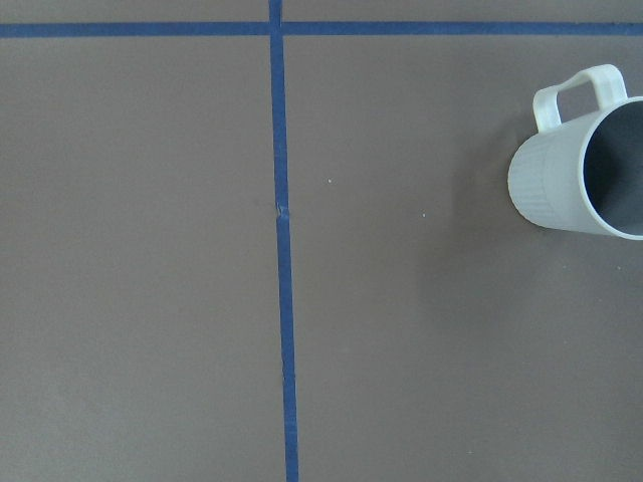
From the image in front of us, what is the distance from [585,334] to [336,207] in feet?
0.75

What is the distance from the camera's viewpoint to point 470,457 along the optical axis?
0.38 meters

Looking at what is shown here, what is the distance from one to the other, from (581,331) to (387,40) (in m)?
0.28

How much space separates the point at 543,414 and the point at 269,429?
0.22m

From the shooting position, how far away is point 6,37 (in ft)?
1.09

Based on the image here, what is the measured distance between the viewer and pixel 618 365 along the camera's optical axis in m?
0.39

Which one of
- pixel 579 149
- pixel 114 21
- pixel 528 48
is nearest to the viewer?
pixel 579 149

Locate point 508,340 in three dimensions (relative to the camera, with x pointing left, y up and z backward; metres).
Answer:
(-0.150, -0.078, -0.376)

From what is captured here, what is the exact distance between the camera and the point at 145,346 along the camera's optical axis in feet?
1.16

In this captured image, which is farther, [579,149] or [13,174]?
[13,174]

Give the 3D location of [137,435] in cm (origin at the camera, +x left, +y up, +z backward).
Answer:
(14.2, -14.7, -35.9)

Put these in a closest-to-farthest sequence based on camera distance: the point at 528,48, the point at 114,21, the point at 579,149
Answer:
the point at 579,149 < the point at 114,21 < the point at 528,48

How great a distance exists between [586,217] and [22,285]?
389 mm

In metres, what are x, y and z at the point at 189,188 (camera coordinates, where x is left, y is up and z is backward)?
(0.099, 0.041, -0.349)

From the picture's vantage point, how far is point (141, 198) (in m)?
0.35

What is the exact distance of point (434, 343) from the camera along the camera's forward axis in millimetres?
372

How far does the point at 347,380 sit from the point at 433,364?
0.07m

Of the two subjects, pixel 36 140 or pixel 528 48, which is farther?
pixel 528 48

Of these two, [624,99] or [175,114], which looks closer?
[624,99]

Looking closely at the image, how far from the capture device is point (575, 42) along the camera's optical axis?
1.191 feet

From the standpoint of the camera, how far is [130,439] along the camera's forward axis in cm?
35.9

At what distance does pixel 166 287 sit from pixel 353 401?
170mm

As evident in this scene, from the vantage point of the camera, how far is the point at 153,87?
1.121ft
